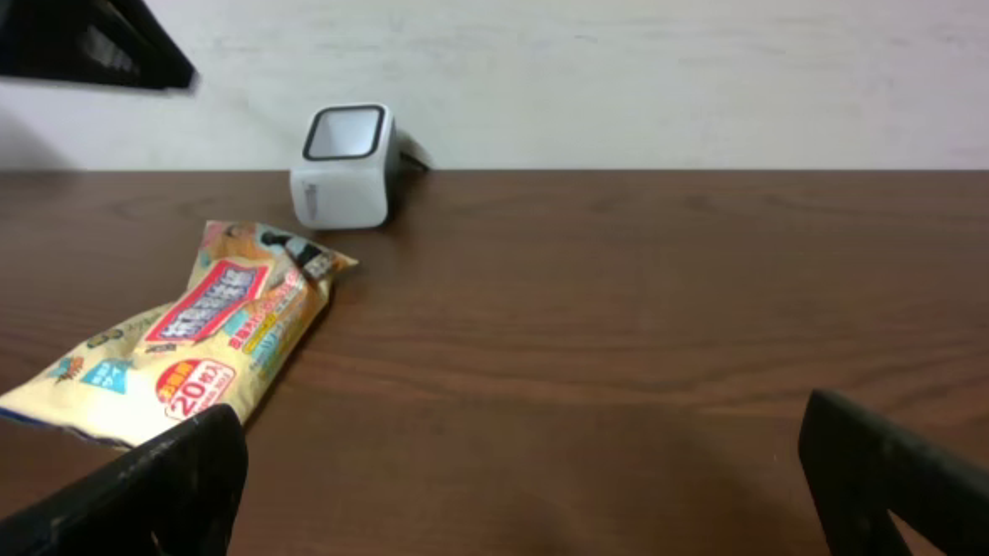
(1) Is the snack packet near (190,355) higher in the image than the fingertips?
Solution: yes
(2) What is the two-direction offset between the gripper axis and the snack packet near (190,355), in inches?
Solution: 8 in to the left; 5 in down
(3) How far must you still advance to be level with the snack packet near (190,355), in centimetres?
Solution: 19 cm
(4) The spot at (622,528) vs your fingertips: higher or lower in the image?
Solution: lower
